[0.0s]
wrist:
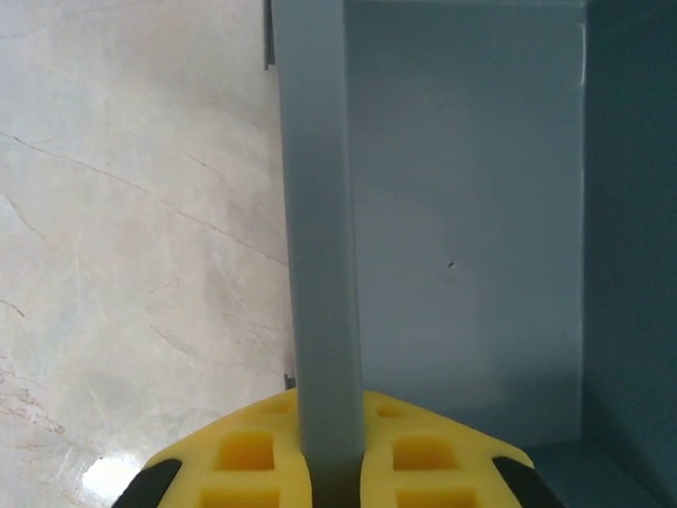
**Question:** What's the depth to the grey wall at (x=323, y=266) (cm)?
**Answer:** I'd estimate 6.0 centimeters.

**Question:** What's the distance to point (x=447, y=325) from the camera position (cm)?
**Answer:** Approximately 17.9 centimeters.

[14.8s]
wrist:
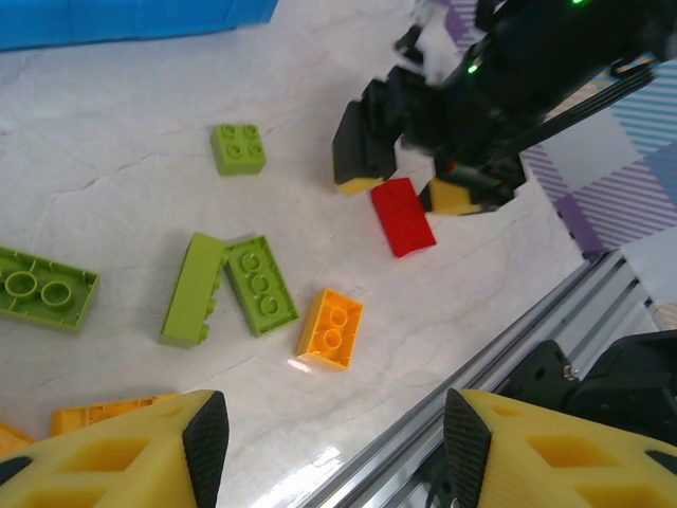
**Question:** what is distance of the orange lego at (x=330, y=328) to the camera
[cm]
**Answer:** Somewhere near 28.3 centimeters.

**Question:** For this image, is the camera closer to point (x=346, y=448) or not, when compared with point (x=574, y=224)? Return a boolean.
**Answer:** True

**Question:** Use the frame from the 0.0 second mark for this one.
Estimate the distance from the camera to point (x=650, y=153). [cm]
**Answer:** That's 15.6 centimeters.

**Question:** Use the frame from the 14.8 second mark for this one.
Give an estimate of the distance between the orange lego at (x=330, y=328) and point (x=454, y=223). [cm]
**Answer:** Straight line: 18.5 centimeters.

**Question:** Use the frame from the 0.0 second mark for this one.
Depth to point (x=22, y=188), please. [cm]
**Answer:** 15.7 centimeters.

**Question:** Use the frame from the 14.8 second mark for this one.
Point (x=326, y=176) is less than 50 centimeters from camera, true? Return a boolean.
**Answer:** True

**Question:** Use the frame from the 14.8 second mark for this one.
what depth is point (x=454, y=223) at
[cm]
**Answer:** Its depth is about 40.1 centimeters.

